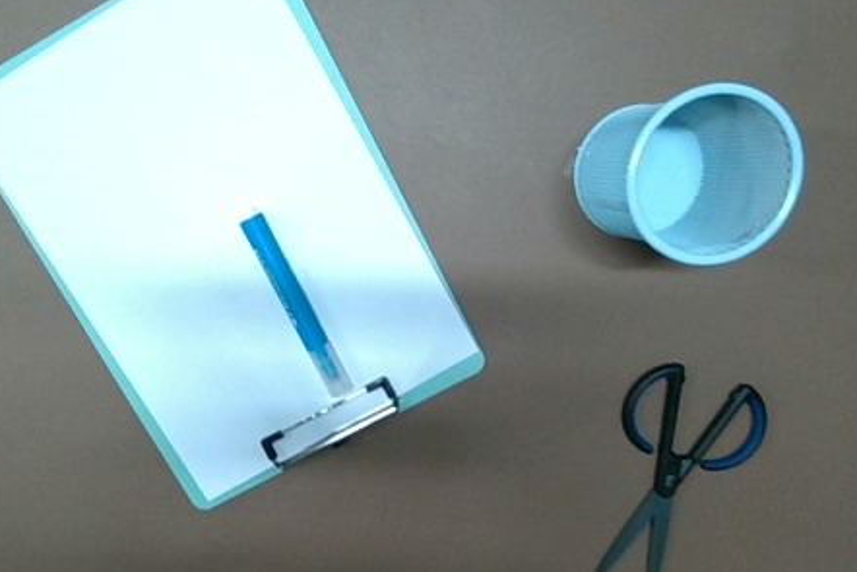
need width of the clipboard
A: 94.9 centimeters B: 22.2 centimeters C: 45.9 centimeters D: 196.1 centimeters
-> B
